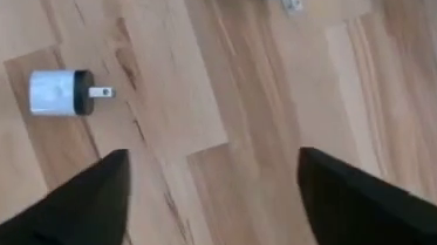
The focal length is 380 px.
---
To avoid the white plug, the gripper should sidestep right.
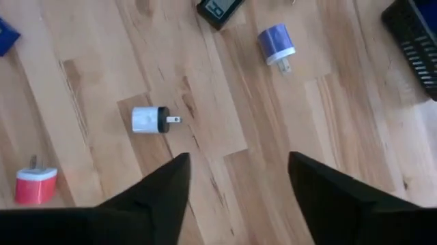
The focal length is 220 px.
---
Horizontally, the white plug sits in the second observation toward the left.
